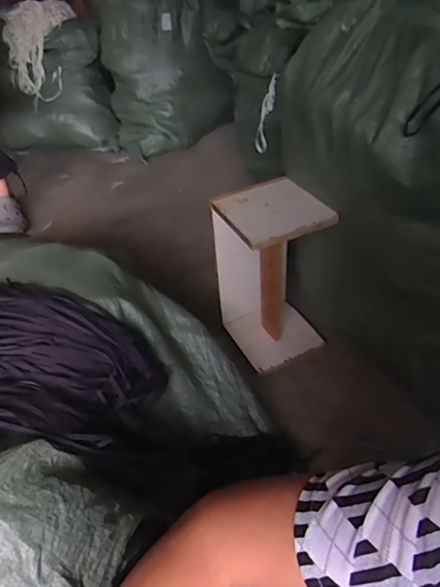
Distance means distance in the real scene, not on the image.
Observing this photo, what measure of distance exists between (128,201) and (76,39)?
960 mm

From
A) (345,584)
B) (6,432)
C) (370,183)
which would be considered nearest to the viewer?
(345,584)

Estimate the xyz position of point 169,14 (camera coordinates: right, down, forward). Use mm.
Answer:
(-235, -1302, 2095)

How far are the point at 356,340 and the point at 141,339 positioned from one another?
0.52 metres

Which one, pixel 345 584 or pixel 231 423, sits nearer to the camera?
pixel 345 584

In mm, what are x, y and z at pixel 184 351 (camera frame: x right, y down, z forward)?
(-82, 133, 1028)

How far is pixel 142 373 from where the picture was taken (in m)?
0.84

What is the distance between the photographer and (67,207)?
6.760 ft

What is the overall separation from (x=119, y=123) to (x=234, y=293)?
5.481 ft

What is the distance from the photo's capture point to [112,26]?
7.130 feet

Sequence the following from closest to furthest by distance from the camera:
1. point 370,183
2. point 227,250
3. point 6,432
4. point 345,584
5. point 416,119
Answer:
point 345,584 → point 6,432 → point 416,119 → point 370,183 → point 227,250

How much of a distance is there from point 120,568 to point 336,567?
46.1 centimetres

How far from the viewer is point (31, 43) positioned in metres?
2.26

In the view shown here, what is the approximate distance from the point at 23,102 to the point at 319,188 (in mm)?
1932

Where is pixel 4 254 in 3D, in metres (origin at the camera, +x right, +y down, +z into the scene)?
(-0.464, -0.084, 0.964)

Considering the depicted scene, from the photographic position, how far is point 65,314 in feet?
2.64

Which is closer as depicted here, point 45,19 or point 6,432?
point 6,432

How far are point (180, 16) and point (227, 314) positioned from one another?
1.63 meters

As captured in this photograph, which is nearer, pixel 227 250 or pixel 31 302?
pixel 31 302

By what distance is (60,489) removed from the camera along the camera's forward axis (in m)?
0.61

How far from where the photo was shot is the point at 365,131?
791 millimetres

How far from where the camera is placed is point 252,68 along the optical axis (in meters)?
1.45

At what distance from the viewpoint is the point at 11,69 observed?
2.29m
